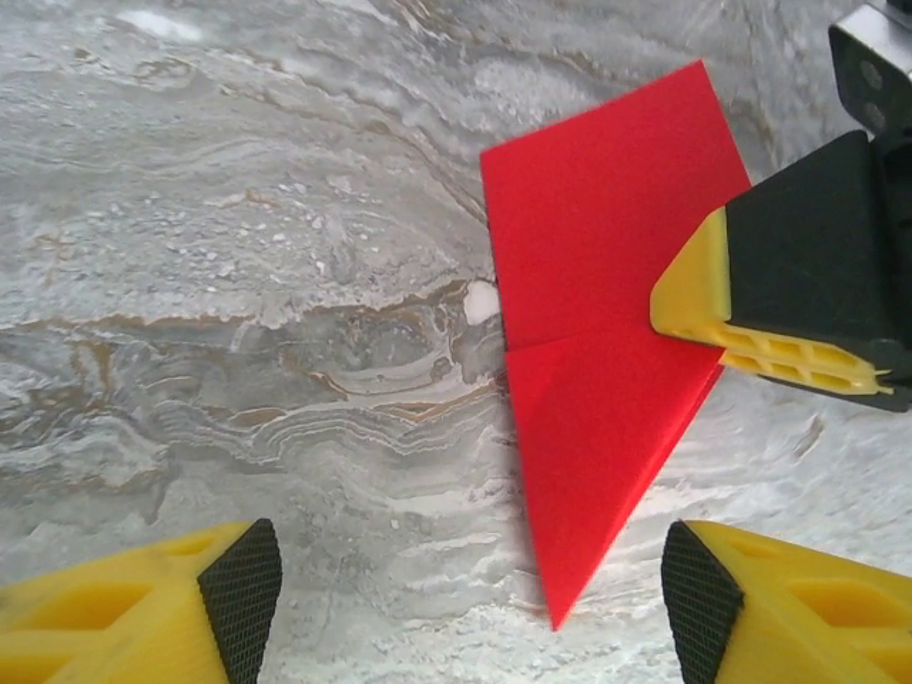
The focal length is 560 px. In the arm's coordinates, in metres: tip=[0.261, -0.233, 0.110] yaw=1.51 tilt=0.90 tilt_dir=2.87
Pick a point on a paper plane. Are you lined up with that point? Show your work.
Paper plane: at (599, 272)
Spot straight below the gripper: (395, 574)
Error right in the image ≈ 0.064 m
Error up in the image ≈ 0.101 m
Image right, in the arm's axes = (cos(yaw), sin(yaw)) = (cos(1.51), sin(1.51)) = (0.061, 0.998)
Image up, in the arm's axes = (-sin(yaw), cos(yaw)) = (-0.998, 0.061)
Move = error right * image right + error up * image up = 0.064 * (0.061, 0.998) + 0.101 * (-0.998, 0.061) = (-0.097, 0.070) m
Goal = tip + move = (0.261, -0.233) + (-0.097, 0.070) = (0.164, -0.163) m
Distance to move = sqrt((-0.097)^2 + 0.070^2) = 0.120 m
Lined up (within 0.02 m)? 0.120 >= 0.02, so no
